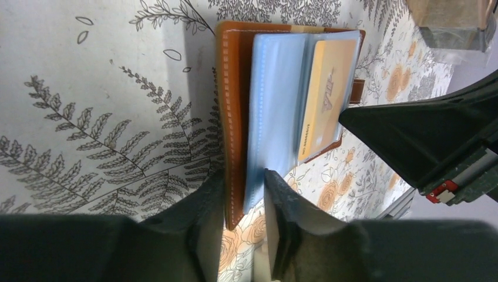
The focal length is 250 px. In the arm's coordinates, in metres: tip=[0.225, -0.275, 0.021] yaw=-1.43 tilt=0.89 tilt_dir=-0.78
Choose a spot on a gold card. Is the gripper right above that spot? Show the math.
Gold card: at (334, 51)
Going straight down, the gripper lands at: (246, 175)
Error right in the picture: about 0.071 m
Error up in the picture: about 0.068 m
Picture right, in the arm's axes = (cos(yaw), sin(yaw)) = (cos(-1.43), sin(-1.43)) = (0.140, -0.990)
Picture up, in the arm's axes = (-sin(yaw), cos(yaw)) = (0.990, 0.140)
Move = error right * picture right + error up * picture up = 0.071 * (0.140, -0.990) + 0.068 * (0.990, 0.140) = (0.077, -0.061) m
Target = tip + move = (0.225, -0.275) + (0.077, -0.061) = (0.302, -0.336) m
Distance to move = sqrt(0.077^2 + (-0.061)^2) = 0.098 m
Lined up (within 0.02 m)? 0.098 >= 0.02, so no
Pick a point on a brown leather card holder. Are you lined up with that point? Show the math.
Brown leather card holder: at (235, 32)
Going straight down, the gripper lands at: (246, 175)
Error right in the picture: about -0.015 m
Error up in the picture: about 0.076 m
Picture right, in the arm's axes = (cos(yaw), sin(yaw)) = (cos(-1.43), sin(-1.43)) = (0.140, -0.990)
Picture up, in the arm's axes = (-sin(yaw), cos(yaw)) = (0.990, 0.140)
Move = error right * picture right + error up * picture up = -0.015 * (0.140, -0.990) + 0.076 * (0.990, 0.140) = (0.073, 0.025) m
Target = tip + move = (0.225, -0.275) + (0.073, 0.025) = (0.298, -0.250) m
Distance to move = sqrt(0.073^2 + 0.025^2) = 0.077 m
Lined up (within 0.02 m)? 0.077 >= 0.02, so no
